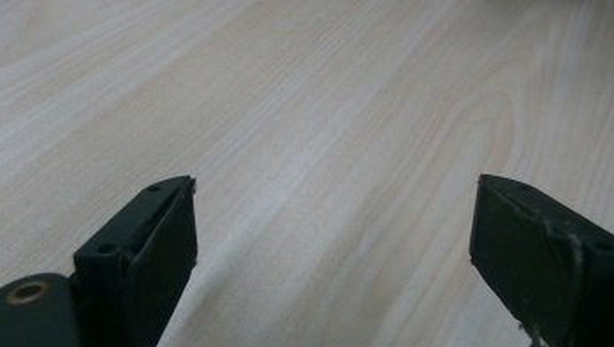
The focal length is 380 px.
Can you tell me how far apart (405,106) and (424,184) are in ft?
0.130

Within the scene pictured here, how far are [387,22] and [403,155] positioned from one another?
3.43 inches

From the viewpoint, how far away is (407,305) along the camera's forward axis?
12.0cm

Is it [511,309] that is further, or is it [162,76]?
[162,76]

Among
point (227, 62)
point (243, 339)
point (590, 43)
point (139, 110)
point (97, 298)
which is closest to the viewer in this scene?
point (97, 298)

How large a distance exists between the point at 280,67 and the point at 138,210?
113 mm

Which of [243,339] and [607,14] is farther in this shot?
[607,14]

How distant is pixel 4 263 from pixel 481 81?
20.2 centimetres

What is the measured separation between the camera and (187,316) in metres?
0.110

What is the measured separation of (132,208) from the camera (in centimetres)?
7.6

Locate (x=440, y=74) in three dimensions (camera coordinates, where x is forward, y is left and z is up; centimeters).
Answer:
(18.3, -6.4, 4.7)

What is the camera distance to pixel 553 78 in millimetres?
193

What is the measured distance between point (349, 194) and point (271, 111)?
0.048 m

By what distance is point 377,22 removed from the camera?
19.9 cm

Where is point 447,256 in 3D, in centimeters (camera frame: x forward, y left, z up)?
(13.1, -4.8, -2.8)

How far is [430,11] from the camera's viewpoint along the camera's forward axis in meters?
0.211

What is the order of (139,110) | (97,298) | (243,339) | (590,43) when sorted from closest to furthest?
(97,298)
(243,339)
(139,110)
(590,43)

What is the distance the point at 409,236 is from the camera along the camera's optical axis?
133 mm

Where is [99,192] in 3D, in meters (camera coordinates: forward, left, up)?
(0.128, 0.070, -0.007)

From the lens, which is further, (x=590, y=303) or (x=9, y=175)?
(x=9, y=175)

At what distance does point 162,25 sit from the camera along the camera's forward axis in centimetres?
17.8

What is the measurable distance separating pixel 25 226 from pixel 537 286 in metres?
0.140

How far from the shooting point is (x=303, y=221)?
131 mm
